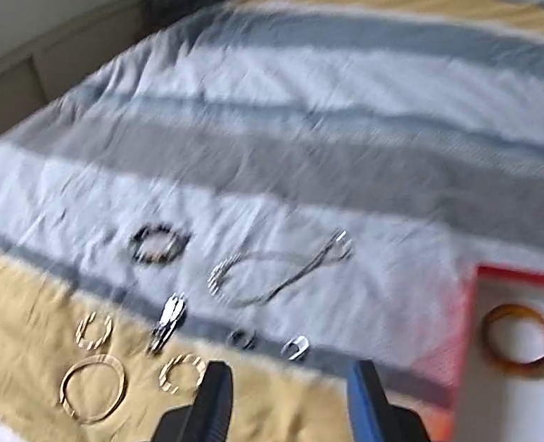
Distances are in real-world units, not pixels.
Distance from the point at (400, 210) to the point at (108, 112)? ~61.9 cm
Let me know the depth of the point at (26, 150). ~71.4 cm
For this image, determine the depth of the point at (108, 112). ~81.0 cm
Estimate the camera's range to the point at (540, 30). ~102.5 cm
